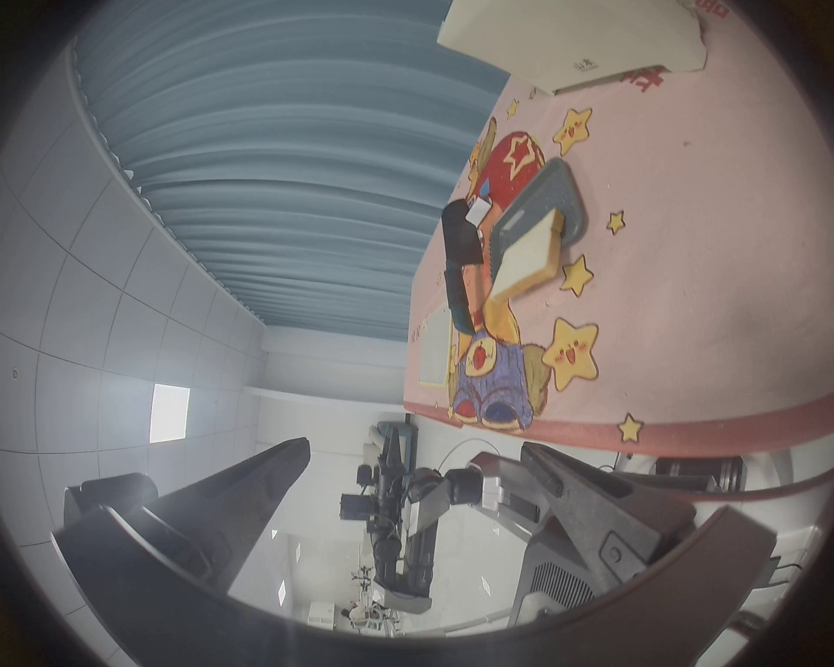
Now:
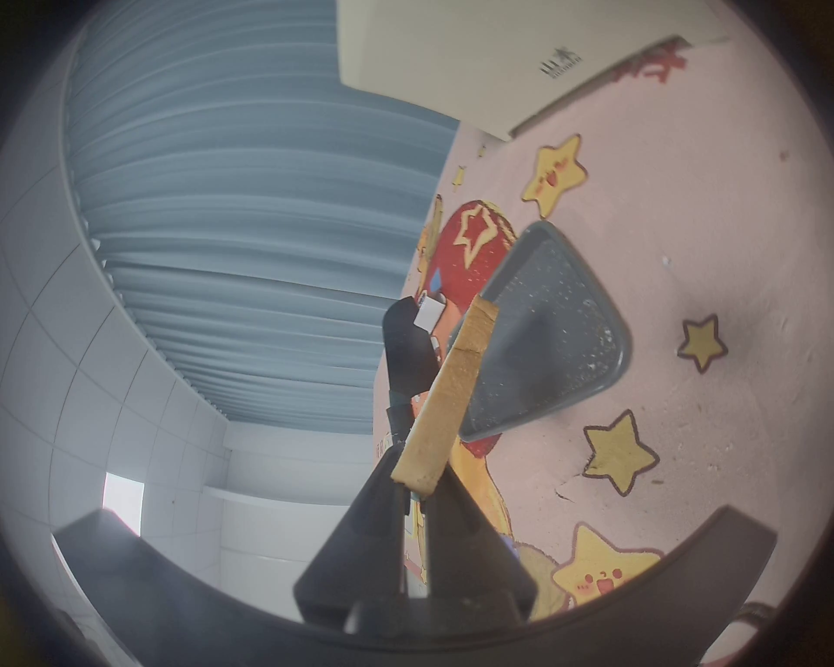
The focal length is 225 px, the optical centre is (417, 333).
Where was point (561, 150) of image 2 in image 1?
[580, 115]
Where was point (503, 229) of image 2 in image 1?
[538, 157]
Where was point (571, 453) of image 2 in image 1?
[555, 279]
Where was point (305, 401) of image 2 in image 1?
[338, 303]
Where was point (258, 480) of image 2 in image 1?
[291, 378]
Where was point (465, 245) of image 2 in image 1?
[512, 163]
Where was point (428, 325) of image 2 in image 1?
[476, 221]
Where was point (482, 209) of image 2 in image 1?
[527, 139]
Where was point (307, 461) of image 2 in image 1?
[336, 361]
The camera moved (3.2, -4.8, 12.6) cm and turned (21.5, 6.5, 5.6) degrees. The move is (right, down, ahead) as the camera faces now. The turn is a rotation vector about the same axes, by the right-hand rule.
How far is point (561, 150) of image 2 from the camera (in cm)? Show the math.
Match in image 1: (580, 115)
Lens distortion: too large to triangulate
Depth ≈ 10.9 cm
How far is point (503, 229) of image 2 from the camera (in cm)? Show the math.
Match in image 1: (538, 157)
Lens distortion: too large to triangulate
Depth ≈ 17.7 cm
